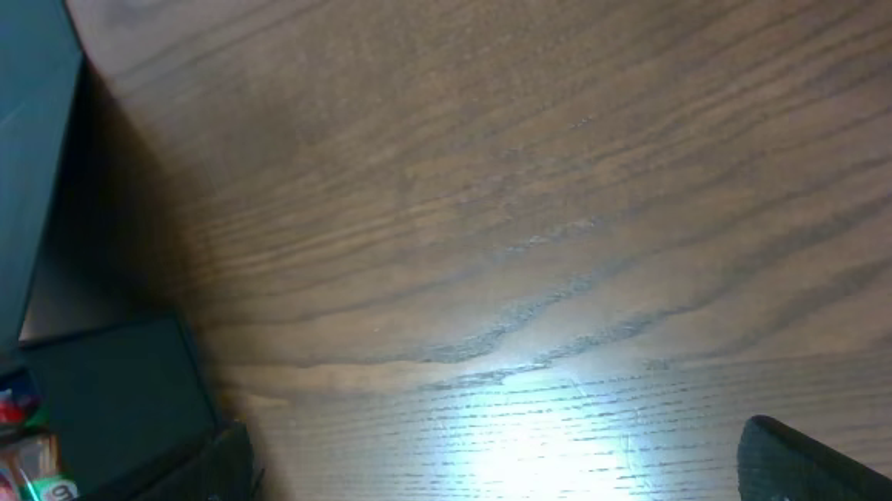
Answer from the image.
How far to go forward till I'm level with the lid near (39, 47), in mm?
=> Something like 277 mm.
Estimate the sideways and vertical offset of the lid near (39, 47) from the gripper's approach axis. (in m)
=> It's 0.29 m left and 0.07 m up.
